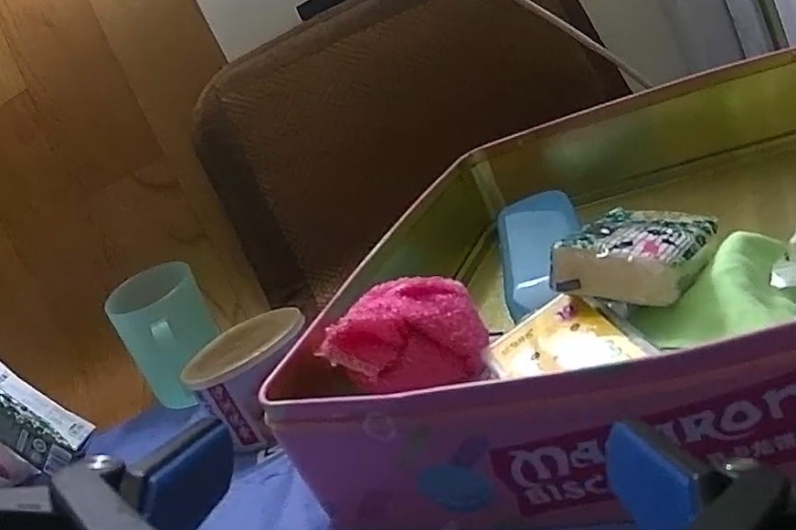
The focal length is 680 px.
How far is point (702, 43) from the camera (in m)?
0.608
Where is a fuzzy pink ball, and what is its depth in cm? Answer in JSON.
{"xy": [402, 334], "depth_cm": 28.3}
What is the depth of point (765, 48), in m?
0.563
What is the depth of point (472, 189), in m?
0.491
